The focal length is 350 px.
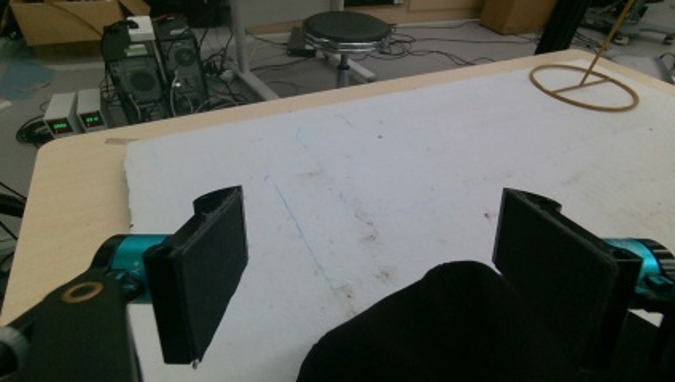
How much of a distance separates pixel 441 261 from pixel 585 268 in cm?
22.4

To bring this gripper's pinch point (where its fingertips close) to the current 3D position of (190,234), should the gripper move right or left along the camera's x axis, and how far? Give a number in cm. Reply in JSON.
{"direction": "left", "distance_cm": 4.1}

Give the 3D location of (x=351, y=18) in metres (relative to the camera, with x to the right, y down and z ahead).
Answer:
(0.049, -0.633, 1.263)

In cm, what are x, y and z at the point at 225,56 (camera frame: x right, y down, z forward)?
(-63.0, -75.3, 192.8)

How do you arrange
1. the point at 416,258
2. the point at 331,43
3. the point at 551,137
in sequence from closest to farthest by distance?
the point at 416,258 → the point at 551,137 → the point at 331,43

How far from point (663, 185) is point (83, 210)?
0.601 meters

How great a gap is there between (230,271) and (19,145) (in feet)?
5.827

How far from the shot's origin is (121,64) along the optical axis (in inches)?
48.07

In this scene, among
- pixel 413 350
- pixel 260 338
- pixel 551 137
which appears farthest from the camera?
pixel 551 137

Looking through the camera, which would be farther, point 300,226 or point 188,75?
point 188,75

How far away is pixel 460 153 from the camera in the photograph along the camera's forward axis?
15.83 inches

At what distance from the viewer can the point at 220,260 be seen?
0.083 metres

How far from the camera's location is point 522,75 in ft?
1.904

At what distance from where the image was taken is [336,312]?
0.249 m

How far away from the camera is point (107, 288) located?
63mm

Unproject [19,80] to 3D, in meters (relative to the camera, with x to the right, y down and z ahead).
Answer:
(-1.606, -0.558, 1.736)

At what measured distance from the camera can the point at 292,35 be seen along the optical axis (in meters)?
2.198

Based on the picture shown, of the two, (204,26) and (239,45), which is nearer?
(239,45)

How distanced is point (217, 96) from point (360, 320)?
171.7 centimetres

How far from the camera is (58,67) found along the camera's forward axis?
1872 mm

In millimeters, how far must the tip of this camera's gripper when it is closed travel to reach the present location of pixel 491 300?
119

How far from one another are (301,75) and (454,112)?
65.05 inches

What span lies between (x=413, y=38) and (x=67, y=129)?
218.9 cm

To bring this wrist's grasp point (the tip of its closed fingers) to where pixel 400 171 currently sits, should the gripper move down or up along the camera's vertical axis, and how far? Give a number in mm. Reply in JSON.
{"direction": "up", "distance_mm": 29}

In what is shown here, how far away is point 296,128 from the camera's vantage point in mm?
422

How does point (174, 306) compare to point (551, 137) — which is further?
point (551, 137)

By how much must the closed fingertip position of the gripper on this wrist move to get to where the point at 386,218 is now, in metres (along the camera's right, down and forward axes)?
(0.035, 0.018, 0.205)
